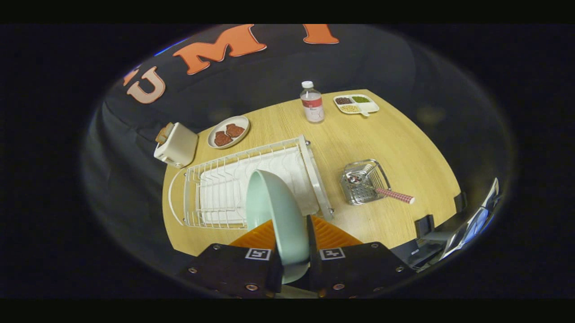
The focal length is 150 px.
Operator: Distance from camera to the point at (299, 97) minus distance to the point at (366, 246): what is it in cm?
Robot: about 51.6 cm
Operator: Compute the depth of the point at (243, 256) in camera coordinates. Give it in cm.
Robot: about 6.7 cm
Operator: Find a cream toaster. Give the pixel, then the depth in cm. If it isn't there, say missing.
Robot: (176, 144), 43.4 cm
Operator: Could you check if the divided tray is closer to the camera than 23 cm? Answer yes or no. If it isn't there, say missing.
Robot: no
